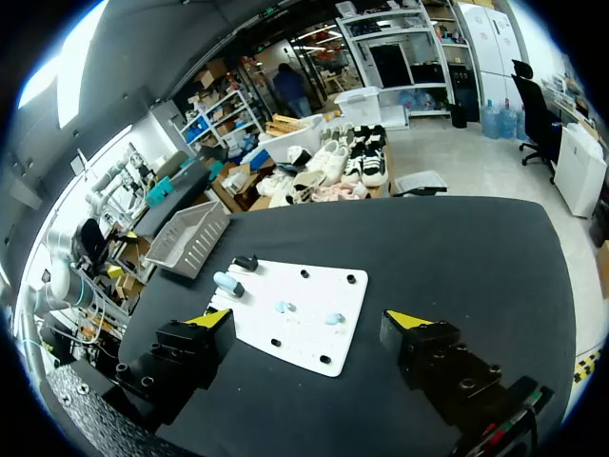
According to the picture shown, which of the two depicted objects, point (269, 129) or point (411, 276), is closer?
point (411, 276)

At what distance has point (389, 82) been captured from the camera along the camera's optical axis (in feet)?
6.289

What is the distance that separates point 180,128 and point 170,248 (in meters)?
4.892

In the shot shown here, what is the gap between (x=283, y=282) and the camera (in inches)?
13.33

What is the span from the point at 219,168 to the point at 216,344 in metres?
3.287

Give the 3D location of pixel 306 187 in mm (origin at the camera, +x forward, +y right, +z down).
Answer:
(833, -8, -221)

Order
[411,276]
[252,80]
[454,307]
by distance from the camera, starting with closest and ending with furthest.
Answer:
[454,307], [411,276], [252,80]

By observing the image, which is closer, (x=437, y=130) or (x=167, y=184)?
(x=167, y=184)

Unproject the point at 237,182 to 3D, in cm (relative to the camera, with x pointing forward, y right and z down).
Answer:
(180.7, -69.2, -55.1)

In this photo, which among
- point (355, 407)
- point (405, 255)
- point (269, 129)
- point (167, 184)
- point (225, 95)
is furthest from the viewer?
point (225, 95)

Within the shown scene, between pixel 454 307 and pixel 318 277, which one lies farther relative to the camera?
pixel 318 277

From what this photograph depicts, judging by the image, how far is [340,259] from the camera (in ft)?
1.086

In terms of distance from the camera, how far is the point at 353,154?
2.937ft

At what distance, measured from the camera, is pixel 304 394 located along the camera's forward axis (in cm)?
20.7

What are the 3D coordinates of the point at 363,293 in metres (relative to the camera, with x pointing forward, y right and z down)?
(0.268, 0.076, 0.077)

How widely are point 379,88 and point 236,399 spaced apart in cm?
318.0

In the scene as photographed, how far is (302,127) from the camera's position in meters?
1.164

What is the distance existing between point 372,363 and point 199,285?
43.2cm

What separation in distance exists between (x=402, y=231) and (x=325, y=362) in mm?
237

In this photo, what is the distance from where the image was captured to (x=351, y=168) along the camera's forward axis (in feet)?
2.789

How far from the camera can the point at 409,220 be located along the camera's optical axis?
0.323 meters

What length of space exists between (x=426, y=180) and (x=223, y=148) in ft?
12.475

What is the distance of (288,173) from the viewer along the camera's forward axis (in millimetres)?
1043
